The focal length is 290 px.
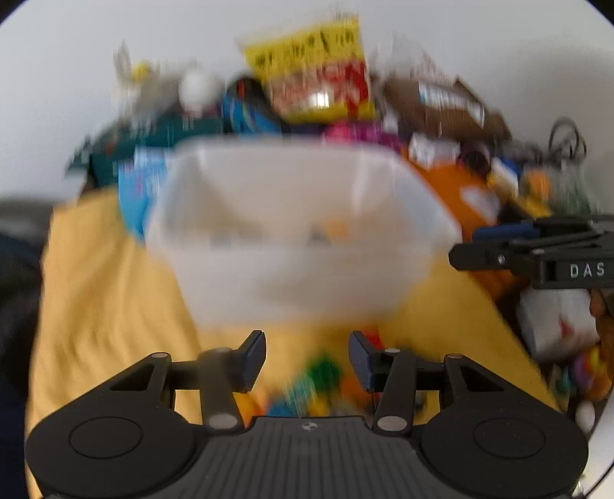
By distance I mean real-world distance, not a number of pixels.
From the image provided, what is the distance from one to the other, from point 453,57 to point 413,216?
630mm

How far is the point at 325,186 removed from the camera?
0.356 meters

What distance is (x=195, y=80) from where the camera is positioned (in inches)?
16.65

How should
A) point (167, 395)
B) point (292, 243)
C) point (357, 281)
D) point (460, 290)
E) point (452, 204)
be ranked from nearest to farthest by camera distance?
1. point (167, 395)
2. point (292, 243)
3. point (357, 281)
4. point (460, 290)
5. point (452, 204)

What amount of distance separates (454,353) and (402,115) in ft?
1.392

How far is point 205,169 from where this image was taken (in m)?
0.303

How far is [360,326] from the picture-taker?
31.3cm

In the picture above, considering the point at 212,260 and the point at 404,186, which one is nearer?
the point at 212,260

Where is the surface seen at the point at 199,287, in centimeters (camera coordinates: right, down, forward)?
(-8.8, 1.2, 22.5)

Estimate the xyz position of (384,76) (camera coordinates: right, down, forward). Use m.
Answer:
(0.153, -0.387, 0.451)

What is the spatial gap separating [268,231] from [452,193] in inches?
11.75

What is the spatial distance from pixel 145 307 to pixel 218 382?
25.6cm

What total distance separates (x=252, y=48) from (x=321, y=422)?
2.237 feet

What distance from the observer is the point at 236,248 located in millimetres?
186

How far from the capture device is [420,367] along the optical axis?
0.090 m

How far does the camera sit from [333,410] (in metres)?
0.235

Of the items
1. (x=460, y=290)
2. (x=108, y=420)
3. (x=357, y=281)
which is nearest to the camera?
(x=108, y=420)

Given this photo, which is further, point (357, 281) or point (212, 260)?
point (357, 281)

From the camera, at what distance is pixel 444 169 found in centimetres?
44.9

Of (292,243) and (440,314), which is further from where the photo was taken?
(440,314)

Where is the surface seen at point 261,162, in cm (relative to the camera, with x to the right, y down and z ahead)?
(-5.2, -12.9, 31.6)

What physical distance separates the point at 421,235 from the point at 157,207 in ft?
0.831

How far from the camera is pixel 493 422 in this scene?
0.171ft
